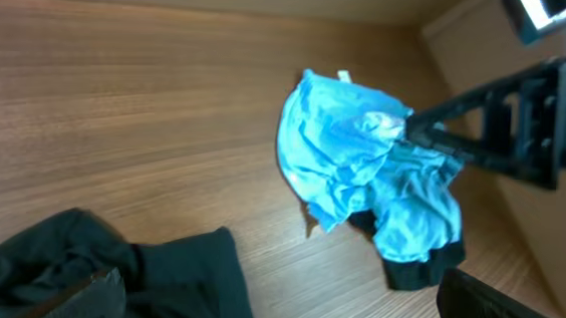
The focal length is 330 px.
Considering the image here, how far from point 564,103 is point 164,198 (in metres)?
0.361

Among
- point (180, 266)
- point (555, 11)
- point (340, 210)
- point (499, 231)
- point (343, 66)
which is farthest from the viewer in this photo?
point (499, 231)

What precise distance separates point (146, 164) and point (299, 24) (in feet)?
1.317

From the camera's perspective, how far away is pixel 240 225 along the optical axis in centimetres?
41.0

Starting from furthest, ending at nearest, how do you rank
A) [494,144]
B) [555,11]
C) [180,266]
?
[180,266] > [494,144] > [555,11]

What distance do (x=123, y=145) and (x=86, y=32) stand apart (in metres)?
0.155

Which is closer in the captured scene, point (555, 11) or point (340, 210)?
point (555, 11)

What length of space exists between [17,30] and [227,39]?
0.855ft

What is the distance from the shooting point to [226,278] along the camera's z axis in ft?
1.202

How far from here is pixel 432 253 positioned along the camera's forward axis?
549 millimetres

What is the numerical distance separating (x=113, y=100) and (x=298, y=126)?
26.0cm

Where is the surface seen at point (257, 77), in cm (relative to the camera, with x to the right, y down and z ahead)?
(-4.0, -12.7, 51.5)

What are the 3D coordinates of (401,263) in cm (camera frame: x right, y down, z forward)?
(19.1, 16.8, 51.5)

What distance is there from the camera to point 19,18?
368 millimetres

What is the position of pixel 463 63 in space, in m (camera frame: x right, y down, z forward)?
(0.457, -0.241, 0.825)

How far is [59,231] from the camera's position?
30.6cm

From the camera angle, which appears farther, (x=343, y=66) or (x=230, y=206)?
(x=343, y=66)

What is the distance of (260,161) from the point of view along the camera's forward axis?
462 mm

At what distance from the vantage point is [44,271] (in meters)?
0.285

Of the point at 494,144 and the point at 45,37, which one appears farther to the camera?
the point at 45,37

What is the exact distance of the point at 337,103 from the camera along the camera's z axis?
57.4 cm

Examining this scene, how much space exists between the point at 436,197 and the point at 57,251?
19.23 inches

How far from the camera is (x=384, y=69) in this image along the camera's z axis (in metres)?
0.712
